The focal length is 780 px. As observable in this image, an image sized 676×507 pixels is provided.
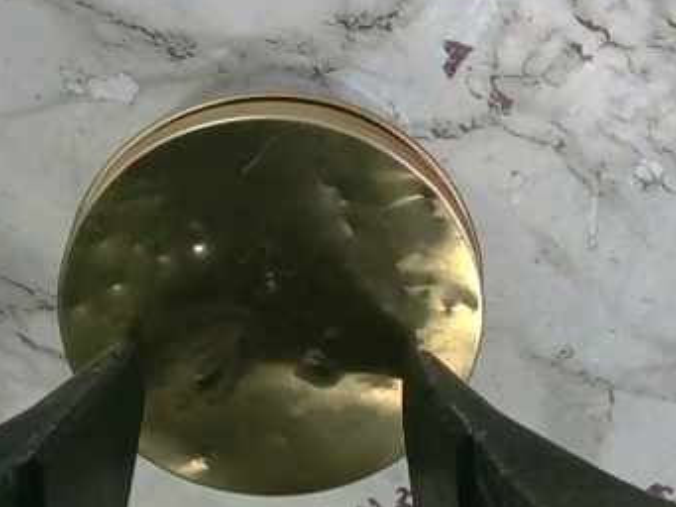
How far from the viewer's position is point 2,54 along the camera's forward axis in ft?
0.639

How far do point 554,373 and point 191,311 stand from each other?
0.419 ft

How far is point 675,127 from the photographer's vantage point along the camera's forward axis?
20.9 centimetres

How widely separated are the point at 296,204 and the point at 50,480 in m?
0.066

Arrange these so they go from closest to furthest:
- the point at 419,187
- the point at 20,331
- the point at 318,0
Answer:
the point at 419,187 < the point at 318,0 < the point at 20,331

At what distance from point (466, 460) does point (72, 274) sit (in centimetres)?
8.4

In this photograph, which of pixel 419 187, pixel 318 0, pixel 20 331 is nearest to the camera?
pixel 419 187

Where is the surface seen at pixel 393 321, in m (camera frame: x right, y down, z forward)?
(0.010, 0.013, 0.148)

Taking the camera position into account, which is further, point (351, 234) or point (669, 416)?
point (669, 416)

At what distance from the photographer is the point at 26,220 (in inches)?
8.27

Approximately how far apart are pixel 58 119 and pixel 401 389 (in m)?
0.116

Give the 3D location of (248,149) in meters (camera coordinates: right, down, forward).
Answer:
(-0.016, -0.018, 0.136)

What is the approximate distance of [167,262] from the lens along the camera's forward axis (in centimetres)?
14.4

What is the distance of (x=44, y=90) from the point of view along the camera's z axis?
19.8 cm

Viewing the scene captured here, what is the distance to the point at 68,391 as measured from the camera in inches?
4.77

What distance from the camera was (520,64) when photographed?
0.202 metres

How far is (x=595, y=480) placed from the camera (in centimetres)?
8.7

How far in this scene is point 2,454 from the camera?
0.093 metres

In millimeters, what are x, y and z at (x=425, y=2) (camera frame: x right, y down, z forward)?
(22, -62, 195)

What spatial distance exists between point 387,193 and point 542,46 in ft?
0.279

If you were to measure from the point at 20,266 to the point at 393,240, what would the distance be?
0.401 ft

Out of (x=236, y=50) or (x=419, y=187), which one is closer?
(x=419, y=187)

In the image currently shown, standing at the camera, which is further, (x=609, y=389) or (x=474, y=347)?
(x=609, y=389)
